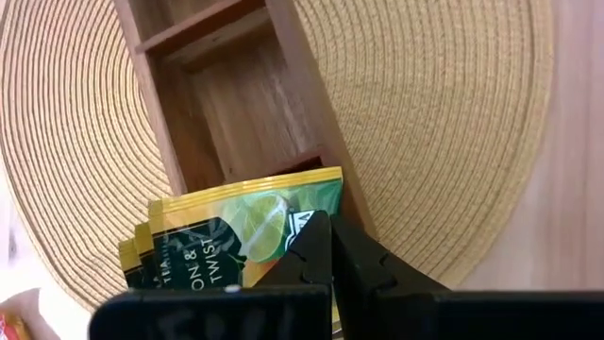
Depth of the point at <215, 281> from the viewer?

11.2 cm

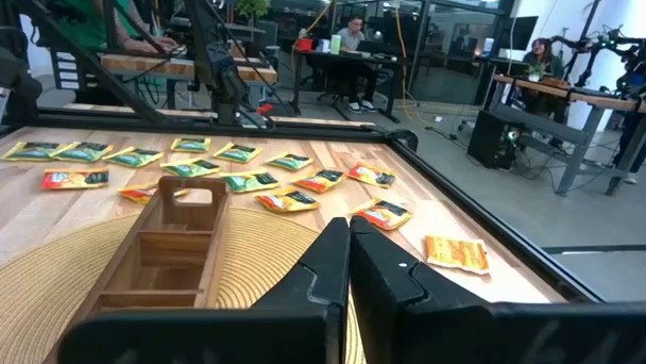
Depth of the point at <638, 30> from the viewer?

321.2 cm

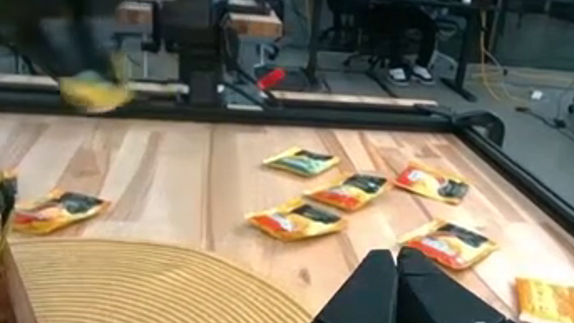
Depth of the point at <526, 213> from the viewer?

55.1 cm

